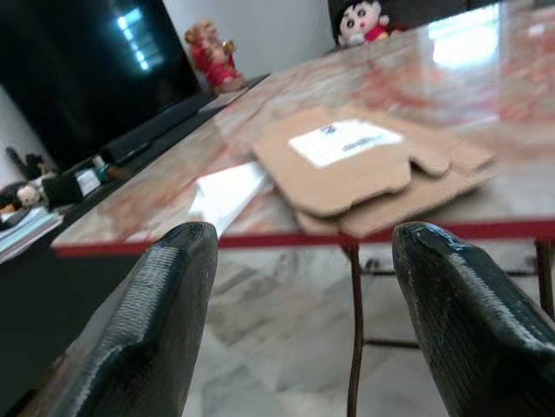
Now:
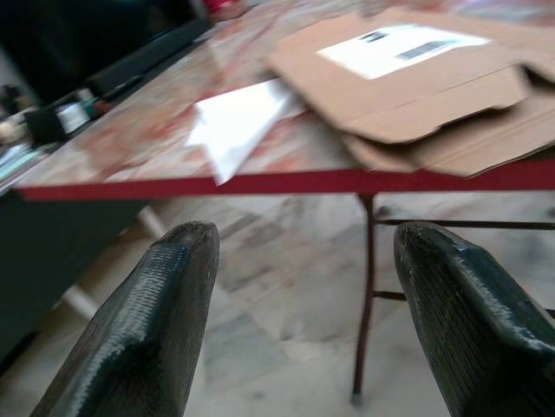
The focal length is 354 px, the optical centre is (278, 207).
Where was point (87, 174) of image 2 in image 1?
[110, 235]
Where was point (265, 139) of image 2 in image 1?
[246, 208]
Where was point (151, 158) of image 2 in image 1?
[162, 222]
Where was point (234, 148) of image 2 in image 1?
[223, 216]
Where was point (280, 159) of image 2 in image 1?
[255, 224]
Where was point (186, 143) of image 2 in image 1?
[188, 210]
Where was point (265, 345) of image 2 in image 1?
[262, 397]
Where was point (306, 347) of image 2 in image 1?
[301, 398]
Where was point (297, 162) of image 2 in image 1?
[265, 226]
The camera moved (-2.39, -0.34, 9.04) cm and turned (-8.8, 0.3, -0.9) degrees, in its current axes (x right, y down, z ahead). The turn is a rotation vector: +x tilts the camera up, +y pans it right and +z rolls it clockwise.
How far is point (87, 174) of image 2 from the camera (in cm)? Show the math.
Match in image 1: (110, 235)
Lens distortion: small
Corrected for the turn = (110, 235) rotated by (8.8, -0.3, 0.9) degrees = (108, 178)
Parallax in x = 108 - 87 = 21 px
Pixels from centre = 108 - 278 = -170 px
Depth = (focal length × move right - pixels from centre × move ahead) / parallax = (354 × (-2.39) - (-170) × 9.04) / 21 = (-846.06 - (-1536.8)) / 21 = 690.74 / 21 = 32.9 cm
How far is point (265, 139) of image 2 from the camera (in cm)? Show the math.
Match in image 1: (246, 208)
Lens distortion: small
Corrected for the turn = (246, 208) rotated by (8.8, -0.3, 0.9) degrees = (244, 153)
Parallax in x = 244 - 265 = -21 px
Pixels from centre = 244 - 278 = -34 px
Depth = (focal length × move right - pixels from centre × move ahead) / parallax = (354 × (-2.39) - (-34) × 9.04) / (-21) = (-846.06 - (-307.36)) / (-21) = -538.7 / (-21) = 25.7 cm
